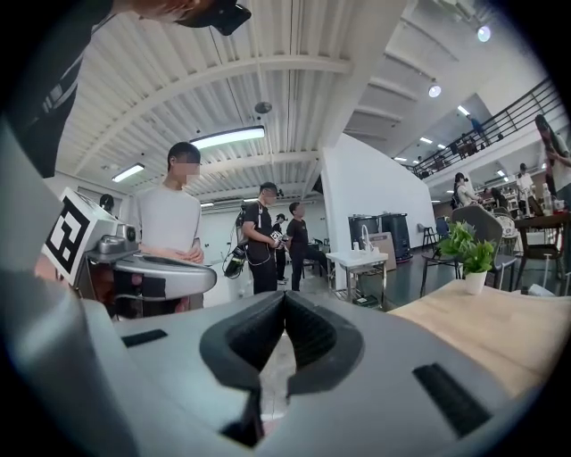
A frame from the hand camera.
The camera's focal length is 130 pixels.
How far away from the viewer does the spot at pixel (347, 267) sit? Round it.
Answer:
around 1.2 m
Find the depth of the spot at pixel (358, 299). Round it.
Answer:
around 1.3 m
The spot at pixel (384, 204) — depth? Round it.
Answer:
around 2.8 m
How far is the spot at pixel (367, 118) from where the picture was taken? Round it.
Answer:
around 4.7 m
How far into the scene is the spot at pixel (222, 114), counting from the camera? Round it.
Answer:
around 1.5 m
